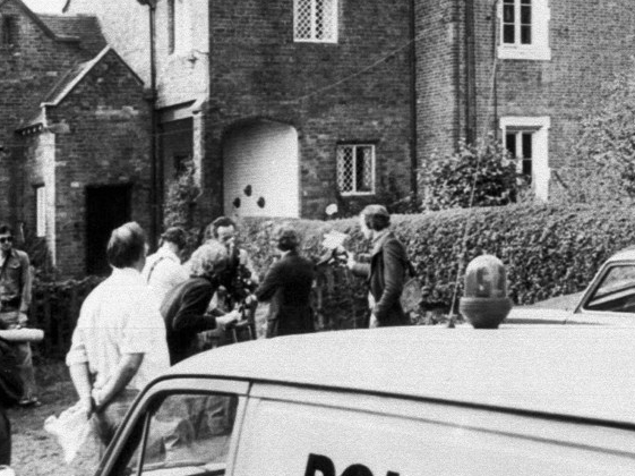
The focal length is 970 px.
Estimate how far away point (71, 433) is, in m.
4.957
